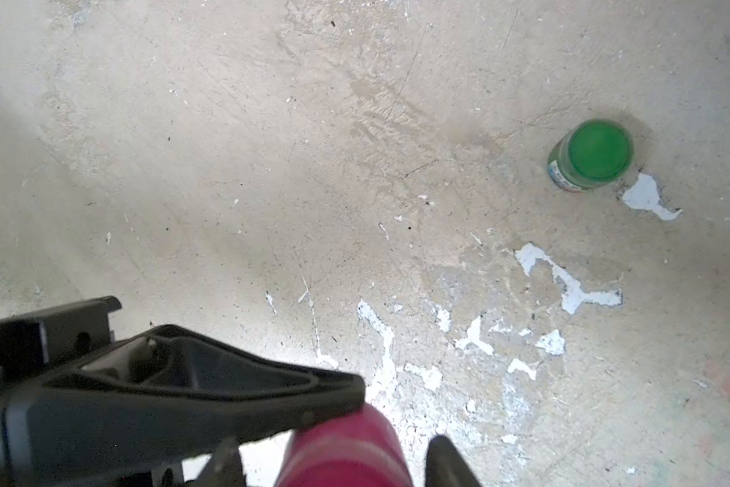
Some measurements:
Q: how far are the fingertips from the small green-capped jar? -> 206 mm.
